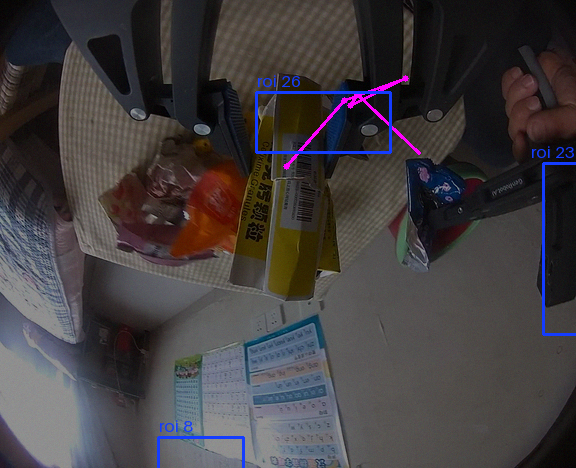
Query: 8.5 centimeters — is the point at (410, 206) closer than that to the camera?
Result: no
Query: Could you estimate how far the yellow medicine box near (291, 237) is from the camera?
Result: 10.2 centimeters
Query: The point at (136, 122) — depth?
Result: 18.8 centimeters
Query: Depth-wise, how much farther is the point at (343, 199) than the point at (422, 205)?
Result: 12.9 centimeters
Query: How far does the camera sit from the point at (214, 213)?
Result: 17.8 centimeters
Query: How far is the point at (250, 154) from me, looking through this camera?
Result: 10.8 centimeters
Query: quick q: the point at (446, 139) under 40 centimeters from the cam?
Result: yes
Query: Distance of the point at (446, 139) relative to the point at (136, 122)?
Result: 40.5 centimeters
